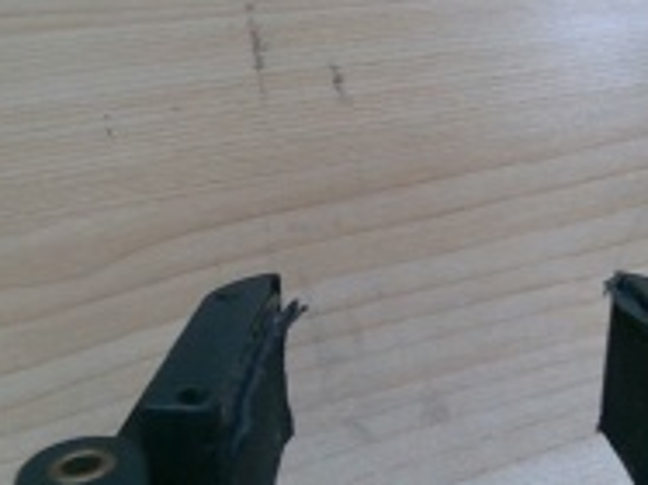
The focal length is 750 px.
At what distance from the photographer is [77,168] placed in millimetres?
198

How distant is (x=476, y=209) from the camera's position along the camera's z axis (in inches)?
7.32

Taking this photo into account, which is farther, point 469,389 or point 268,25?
point 268,25

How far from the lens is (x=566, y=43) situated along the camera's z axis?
22.0 cm

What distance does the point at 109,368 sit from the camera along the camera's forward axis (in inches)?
6.46

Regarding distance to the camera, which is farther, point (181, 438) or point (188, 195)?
point (188, 195)

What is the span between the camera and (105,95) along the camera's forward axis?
0.213 metres

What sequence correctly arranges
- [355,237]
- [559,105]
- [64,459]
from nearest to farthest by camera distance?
1. [64,459]
2. [355,237]
3. [559,105]

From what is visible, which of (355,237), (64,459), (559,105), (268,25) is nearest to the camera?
(64,459)

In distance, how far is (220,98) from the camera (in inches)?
8.30

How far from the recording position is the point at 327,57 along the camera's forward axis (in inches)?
8.64

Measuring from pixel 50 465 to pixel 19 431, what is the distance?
0.319 feet

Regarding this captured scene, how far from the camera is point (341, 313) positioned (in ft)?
0.557

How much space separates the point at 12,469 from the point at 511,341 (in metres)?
0.108

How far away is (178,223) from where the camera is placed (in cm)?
18.6

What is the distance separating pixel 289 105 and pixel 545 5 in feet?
0.287

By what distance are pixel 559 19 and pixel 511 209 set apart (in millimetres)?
76

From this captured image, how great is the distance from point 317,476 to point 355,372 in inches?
0.95

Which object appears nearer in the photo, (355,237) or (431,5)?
(355,237)

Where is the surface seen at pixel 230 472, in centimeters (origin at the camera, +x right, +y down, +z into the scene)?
(-0.9, 2.3, 7.3)

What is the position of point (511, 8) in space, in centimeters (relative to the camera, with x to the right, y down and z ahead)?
(5.7, -7.1, 22.9)

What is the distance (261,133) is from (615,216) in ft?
0.306

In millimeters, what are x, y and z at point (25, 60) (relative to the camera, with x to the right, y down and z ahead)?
(-84, -51, 222)
